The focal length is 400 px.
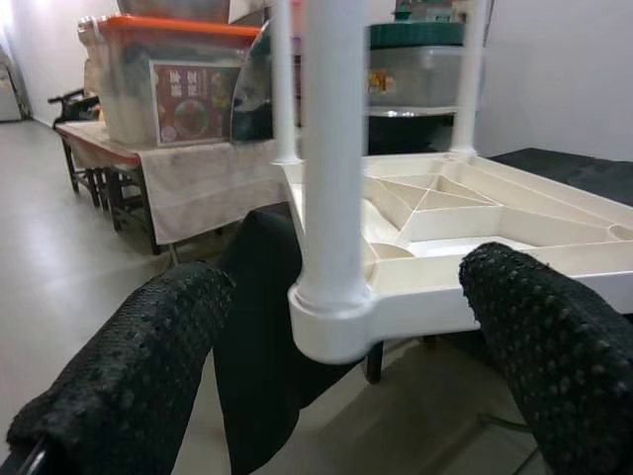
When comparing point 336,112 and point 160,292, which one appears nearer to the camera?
point 160,292

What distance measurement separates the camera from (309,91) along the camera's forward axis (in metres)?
0.245

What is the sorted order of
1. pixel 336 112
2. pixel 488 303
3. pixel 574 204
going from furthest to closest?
1. pixel 574 204
2. pixel 336 112
3. pixel 488 303

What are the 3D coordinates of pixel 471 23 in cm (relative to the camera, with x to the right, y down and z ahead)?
(23.9, -33.9, 64.9)

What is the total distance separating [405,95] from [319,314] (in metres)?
0.816

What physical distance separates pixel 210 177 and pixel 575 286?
1025 mm

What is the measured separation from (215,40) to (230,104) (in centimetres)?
15.2

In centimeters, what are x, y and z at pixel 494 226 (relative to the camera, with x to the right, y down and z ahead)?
(19.4, -1.0, 45.7)

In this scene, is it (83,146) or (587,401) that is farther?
(83,146)

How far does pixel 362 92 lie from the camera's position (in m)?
0.241

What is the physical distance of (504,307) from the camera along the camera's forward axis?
0.085m

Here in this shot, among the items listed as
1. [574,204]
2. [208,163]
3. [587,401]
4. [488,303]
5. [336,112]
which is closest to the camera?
[587,401]

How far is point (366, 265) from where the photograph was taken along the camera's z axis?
291mm

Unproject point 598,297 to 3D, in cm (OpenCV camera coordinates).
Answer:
(5.0, 1.1, 7.3)

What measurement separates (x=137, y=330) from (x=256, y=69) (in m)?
1.098

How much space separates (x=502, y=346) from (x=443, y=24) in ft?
3.260

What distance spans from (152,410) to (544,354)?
0.220 feet

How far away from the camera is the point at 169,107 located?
955mm

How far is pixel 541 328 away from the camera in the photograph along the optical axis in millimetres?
73

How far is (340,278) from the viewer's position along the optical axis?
26.5 centimetres

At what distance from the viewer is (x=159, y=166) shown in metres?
0.938

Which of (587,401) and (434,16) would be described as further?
(434,16)

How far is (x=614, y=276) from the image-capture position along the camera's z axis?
1.008 feet
